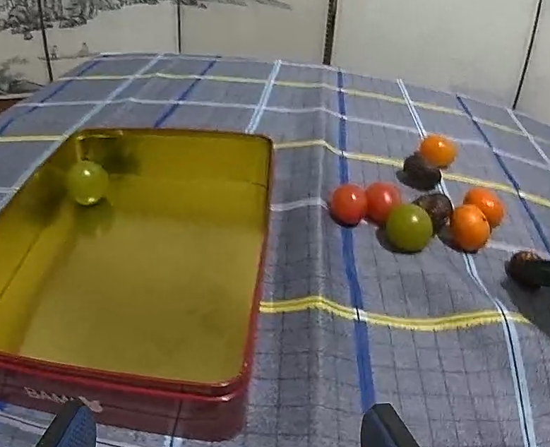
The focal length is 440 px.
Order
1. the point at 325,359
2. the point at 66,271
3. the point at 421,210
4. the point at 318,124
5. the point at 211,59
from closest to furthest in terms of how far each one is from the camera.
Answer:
the point at 325,359 → the point at 66,271 → the point at 421,210 → the point at 318,124 → the point at 211,59

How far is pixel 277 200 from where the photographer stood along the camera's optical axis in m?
0.365

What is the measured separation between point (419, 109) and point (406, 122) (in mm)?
71

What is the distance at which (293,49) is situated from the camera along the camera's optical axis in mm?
1063

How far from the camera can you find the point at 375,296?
284mm

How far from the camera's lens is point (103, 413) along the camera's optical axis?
0.183 metres

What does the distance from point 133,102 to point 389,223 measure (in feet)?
1.220

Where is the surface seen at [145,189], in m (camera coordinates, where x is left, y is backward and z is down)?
(0.111, -0.363, -0.031)

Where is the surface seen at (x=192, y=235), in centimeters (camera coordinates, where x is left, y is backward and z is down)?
(6.2, -32.1, 0.9)

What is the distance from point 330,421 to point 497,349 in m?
0.126

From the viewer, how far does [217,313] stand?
262mm

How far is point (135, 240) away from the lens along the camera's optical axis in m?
0.310

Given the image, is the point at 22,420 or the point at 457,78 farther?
the point at 457,78

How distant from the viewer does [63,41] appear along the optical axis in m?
1.267

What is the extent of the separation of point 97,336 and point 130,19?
125.5cm

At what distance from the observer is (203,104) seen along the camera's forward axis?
0.529m

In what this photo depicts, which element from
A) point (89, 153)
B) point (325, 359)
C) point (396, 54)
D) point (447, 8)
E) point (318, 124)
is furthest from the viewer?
point (396, 54)

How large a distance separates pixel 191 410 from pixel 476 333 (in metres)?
0.191

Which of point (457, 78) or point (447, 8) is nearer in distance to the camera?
point (447, 8)

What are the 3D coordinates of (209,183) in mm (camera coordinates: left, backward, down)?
(57, -377, -36)

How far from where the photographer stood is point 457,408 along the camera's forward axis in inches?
8.56

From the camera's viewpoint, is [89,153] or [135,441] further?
[89,153]

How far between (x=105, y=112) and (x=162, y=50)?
2.899ft
